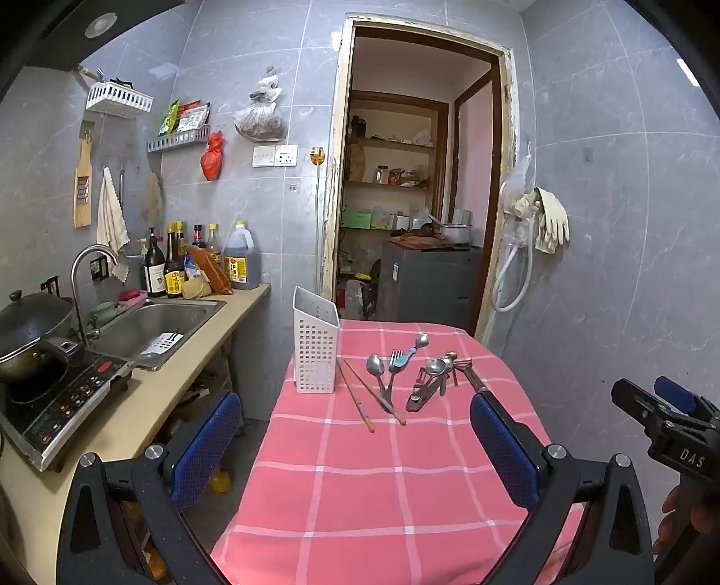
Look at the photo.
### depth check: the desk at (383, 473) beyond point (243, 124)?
no

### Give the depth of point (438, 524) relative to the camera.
0.299 m or so.

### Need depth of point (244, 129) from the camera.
About 1.188 m from the camera.

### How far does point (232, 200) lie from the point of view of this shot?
The camera is 1.363 m from point (232, 200).

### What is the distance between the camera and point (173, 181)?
Approximately 1.272 m.

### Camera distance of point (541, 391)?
Close to 1.088 m.

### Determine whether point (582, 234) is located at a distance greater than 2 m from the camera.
no

